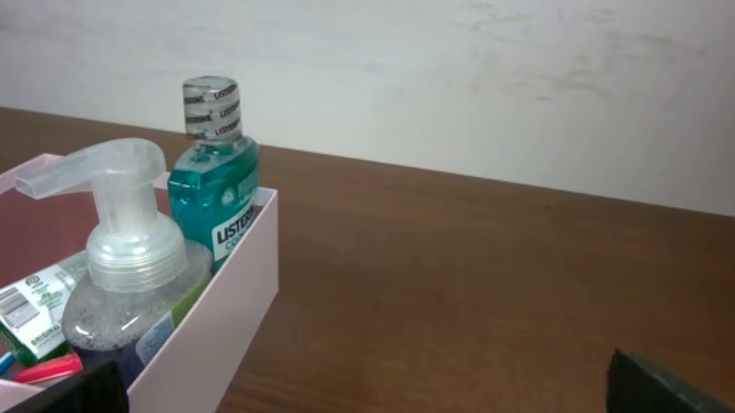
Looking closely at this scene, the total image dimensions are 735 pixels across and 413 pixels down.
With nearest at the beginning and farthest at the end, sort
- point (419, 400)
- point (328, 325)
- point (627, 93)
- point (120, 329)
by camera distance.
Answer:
point (120, 329)
point (419, 400)
point (328, 325)
point (627, 93)

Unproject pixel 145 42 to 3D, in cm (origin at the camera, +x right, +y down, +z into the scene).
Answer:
(-30.2, -22.3, 61.8)

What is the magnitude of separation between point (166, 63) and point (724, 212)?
74.2 cm

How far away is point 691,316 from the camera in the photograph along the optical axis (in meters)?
0.40

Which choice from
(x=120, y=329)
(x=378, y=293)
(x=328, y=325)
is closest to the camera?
(x=120, y=329)

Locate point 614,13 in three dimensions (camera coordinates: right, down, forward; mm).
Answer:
(264, -207, 508)

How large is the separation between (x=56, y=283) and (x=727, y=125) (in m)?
0.66

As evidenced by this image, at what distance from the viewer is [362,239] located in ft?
1.50

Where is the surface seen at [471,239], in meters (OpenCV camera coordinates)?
(0.105, 0.034, 0.478)

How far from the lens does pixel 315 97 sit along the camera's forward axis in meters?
0.61

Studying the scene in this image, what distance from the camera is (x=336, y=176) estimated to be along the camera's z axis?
0.58 metres

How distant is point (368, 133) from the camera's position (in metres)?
0.62

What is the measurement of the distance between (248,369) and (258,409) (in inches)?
1.31

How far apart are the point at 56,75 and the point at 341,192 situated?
0.48m

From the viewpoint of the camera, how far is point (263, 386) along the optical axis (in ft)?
0.96

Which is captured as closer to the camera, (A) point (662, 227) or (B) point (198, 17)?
(A) point (662, 227)

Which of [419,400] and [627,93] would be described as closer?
[419,400]

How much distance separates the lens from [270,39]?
58.8cm

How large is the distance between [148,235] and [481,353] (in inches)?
9.67

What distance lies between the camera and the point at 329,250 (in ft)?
1.43

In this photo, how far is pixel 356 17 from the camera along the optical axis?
1.833ft

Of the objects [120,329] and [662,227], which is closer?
[120,329]

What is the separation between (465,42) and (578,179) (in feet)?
0.73
